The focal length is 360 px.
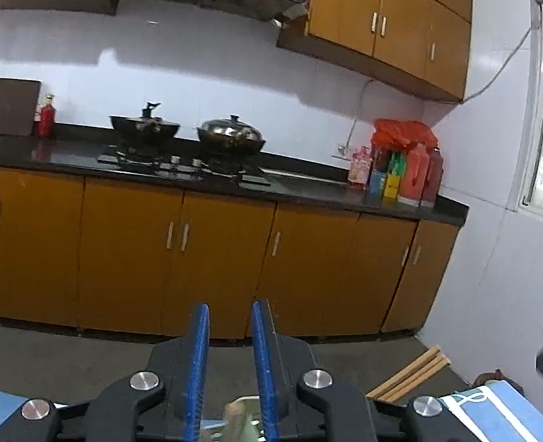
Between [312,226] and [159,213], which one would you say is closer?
[159,213]

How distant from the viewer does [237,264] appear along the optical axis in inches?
57.99

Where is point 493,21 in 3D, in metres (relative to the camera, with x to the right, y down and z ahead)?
(1.387, -1.183, 1.612)

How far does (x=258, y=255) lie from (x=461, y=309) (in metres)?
1.241

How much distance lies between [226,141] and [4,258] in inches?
41.91

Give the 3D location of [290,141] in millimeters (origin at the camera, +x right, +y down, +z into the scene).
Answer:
(112, -444, 1988)

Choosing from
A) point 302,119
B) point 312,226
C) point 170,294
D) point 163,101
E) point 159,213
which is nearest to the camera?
point 159,213

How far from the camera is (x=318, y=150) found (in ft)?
6.763

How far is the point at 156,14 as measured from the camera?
1542mm

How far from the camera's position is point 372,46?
1.603 meters

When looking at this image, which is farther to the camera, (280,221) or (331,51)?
(331,51)

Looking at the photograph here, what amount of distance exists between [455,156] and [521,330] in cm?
108.4

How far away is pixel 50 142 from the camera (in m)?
1.411

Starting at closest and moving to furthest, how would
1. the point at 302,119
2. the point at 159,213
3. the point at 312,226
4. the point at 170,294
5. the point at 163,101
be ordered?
1. the point at 159,213
2. the point at 170,294
3. the point at 312,226
4. the point at 163,101
5. the point at 302,119

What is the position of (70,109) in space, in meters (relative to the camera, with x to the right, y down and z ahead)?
(-0.996, -0.565, 1.532)

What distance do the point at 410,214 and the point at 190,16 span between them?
150.3cm

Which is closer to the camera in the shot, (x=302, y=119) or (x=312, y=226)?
(x=312, y=226)

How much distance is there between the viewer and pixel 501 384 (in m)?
0.634

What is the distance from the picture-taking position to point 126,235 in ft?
4.193

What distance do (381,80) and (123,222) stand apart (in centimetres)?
170.7

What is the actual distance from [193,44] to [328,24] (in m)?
0.692

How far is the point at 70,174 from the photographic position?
3.736 ft

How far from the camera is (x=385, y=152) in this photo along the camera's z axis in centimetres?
207.4
